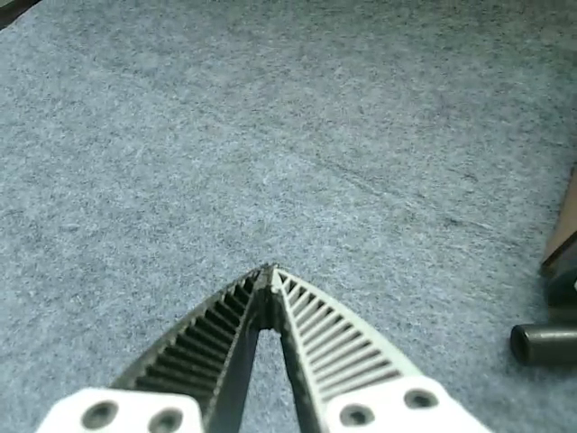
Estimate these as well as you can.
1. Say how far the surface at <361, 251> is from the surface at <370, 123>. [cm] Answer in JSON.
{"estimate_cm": 10}
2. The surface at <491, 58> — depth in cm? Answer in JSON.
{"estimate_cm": 30}
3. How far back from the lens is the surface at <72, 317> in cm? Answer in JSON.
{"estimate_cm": 21}
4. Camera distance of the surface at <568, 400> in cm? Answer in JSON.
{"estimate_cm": 17}
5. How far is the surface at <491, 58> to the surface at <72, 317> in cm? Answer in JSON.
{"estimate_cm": 32}
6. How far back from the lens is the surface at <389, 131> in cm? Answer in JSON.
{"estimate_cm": 27}
